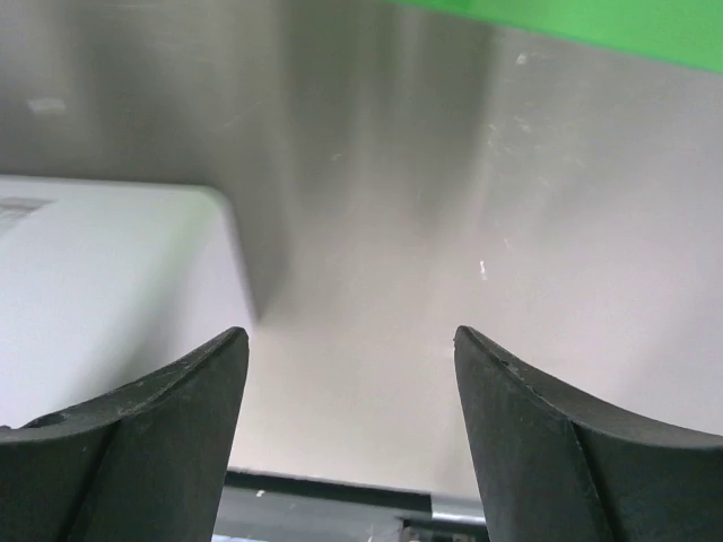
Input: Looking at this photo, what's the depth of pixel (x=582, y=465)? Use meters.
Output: 0.065 m.
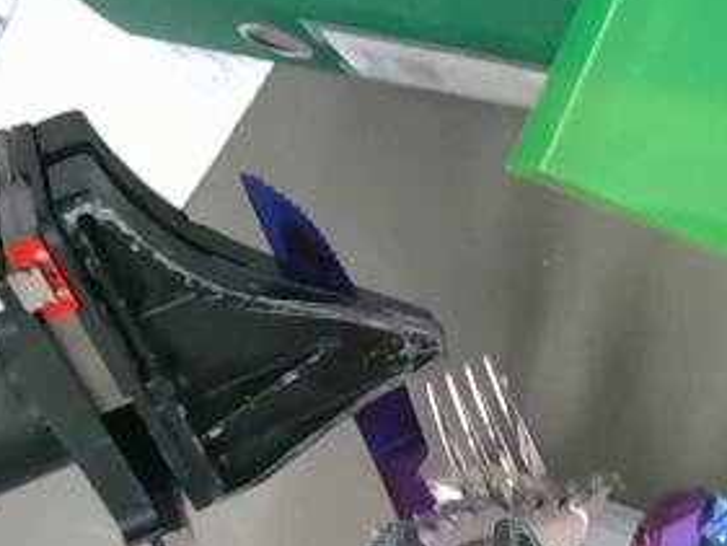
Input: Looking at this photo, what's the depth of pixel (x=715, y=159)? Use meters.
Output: 0.298 m.
